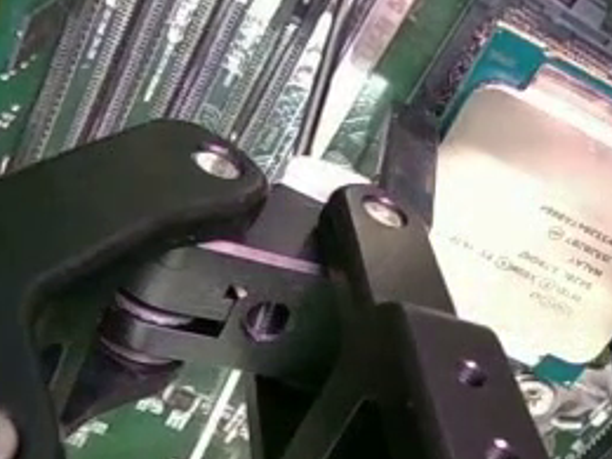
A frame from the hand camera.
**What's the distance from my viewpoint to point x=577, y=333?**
149 mm

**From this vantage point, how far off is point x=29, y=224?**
87 mm

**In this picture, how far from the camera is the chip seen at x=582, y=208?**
139 mm

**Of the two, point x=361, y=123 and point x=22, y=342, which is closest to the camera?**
point x=22, y=342

